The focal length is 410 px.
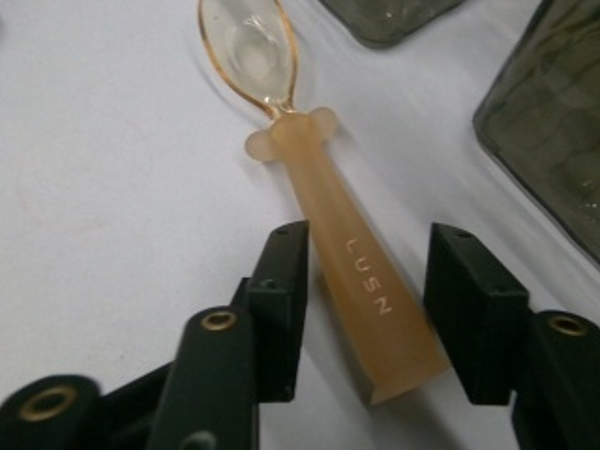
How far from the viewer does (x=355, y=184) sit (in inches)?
4.71

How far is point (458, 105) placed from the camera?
127mm

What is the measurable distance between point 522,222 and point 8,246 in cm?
14.6

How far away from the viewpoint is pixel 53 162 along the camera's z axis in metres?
0.127

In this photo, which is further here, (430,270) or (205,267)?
(205,267)

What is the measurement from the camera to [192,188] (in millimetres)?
122

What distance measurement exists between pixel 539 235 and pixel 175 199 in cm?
10.5

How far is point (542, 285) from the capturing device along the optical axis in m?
0.107

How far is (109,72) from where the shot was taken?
138mm

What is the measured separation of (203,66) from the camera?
5.40 inches

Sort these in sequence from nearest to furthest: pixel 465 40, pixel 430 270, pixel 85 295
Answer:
pixel 430 270
pixel 85 295
pixel 465 40

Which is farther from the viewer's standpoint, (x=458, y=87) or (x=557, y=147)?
(x=458, y=87)

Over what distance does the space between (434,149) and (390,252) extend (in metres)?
0.036

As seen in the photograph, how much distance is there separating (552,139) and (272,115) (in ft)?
0.258

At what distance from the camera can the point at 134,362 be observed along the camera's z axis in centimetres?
10.6

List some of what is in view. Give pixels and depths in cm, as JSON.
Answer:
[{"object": "small spoon", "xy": [325, 188], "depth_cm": 9.7}]

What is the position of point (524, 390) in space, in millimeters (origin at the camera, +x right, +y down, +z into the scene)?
(36, 27, 62)

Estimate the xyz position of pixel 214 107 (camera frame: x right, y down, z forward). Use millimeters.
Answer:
(-27, -37, 131)
